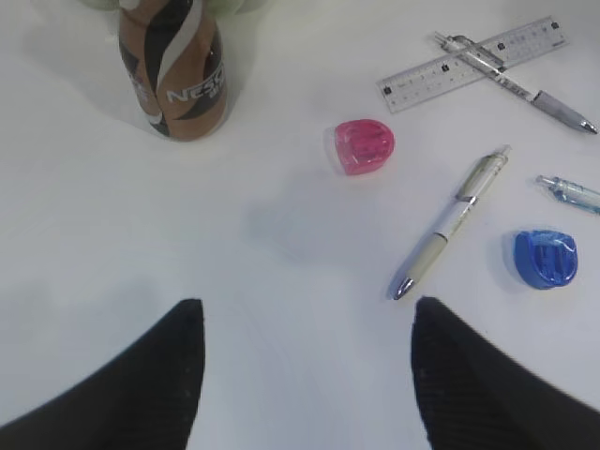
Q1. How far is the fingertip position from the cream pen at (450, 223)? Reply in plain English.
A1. The gap between the jaw tips and the cream pen at (450, 223) is about 226 millimeters.

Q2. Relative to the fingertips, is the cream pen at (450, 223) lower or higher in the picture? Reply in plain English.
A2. In the picture, the cream pen at (450, 223) appears higher than the fingertips.

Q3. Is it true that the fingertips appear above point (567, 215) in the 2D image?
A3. No.

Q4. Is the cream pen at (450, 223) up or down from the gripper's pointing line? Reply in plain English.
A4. In the gripper's frame, pointing straight at the cream pen at (450, 223) requires the gripper to move down.

